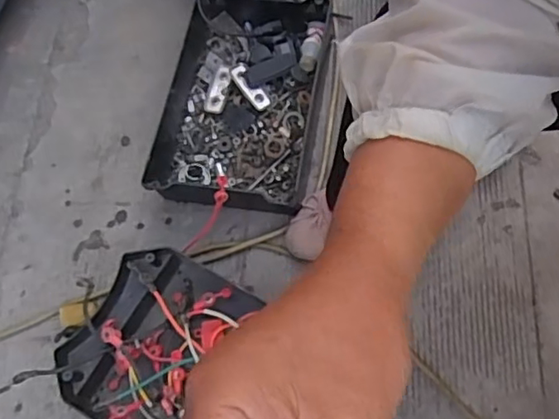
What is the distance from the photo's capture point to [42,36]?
1.004 metres

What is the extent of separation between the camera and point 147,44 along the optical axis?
987mm

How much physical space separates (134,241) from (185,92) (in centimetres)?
23.8

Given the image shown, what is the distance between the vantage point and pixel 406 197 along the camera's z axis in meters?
0.246

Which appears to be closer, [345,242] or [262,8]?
[345,242]

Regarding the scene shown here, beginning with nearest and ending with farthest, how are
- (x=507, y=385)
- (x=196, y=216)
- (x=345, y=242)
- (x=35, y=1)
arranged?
1. (x=345, y=242)
2. (x=507, y=385)
3. (x=196, y=216)
4. (x=35, y=1)

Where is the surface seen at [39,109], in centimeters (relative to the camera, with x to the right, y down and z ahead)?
(-38.5, -16.7, 97.5)

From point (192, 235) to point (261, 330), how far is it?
2.114ft

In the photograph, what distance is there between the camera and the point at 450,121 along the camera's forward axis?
263 millimetres

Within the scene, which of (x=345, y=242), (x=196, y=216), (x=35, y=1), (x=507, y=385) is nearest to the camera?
(x=345, y=242)

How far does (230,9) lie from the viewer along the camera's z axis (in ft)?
2.956

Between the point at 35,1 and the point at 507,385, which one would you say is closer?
the point at 507,385

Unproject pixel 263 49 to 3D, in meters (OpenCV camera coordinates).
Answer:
(-0.022, -0.251, 0.889)

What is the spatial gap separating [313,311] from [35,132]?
0.860m

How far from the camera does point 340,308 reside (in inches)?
8.58

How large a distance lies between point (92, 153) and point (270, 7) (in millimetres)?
357

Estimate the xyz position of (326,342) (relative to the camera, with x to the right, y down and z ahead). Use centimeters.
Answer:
(1.8, 4.7, 21.1)

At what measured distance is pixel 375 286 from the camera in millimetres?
226

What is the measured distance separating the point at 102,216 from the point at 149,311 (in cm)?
18.1

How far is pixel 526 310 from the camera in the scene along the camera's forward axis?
2.471ft

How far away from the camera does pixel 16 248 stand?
902 mm

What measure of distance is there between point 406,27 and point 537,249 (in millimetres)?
571
